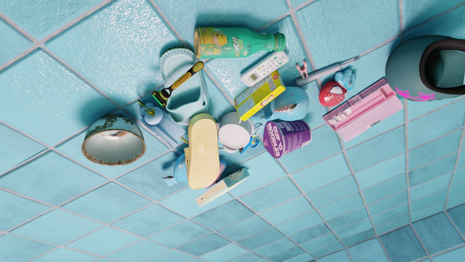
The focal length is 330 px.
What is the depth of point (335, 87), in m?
0.960
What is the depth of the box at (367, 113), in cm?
113.2
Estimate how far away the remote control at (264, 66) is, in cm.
87.6
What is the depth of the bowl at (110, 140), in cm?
89.6
